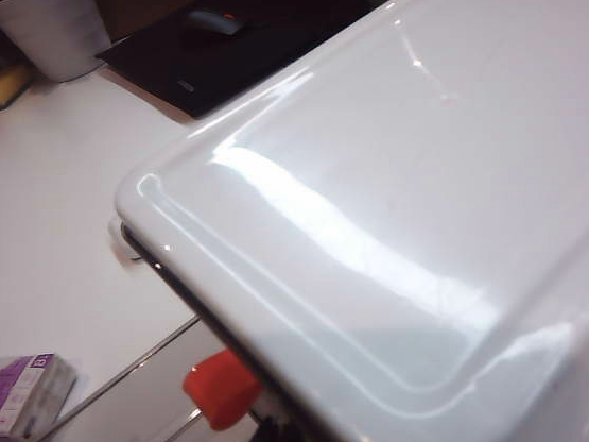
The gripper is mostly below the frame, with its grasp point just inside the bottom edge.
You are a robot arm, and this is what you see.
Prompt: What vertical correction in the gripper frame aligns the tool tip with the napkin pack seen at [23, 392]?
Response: 0.138 m down

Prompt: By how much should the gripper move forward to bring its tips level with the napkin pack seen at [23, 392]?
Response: 0.133 m

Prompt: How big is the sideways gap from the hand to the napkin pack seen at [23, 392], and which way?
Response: 0.172 m left

